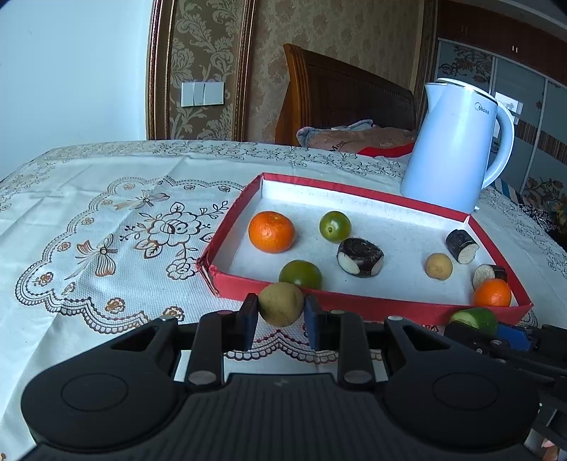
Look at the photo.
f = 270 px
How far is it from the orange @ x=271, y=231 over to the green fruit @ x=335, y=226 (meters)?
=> 0.069 m
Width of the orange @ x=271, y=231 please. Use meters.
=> 0.044 m
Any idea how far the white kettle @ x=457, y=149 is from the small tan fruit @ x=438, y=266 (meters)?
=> 0.228 m
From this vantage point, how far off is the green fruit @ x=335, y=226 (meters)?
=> 0.264 m
